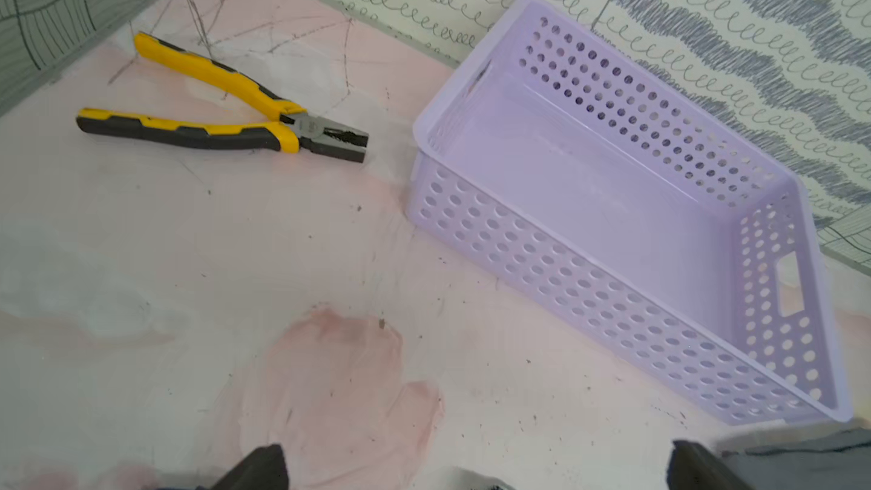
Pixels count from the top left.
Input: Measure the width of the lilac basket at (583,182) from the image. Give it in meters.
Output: Just about 0.336 m.
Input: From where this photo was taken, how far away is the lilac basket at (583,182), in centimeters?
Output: Roughly 40.9 cm from the viewpoint.
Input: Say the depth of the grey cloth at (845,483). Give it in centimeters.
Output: Looks like 32.8 cm.
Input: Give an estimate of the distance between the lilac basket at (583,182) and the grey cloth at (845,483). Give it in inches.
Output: About 12.4 in apart.
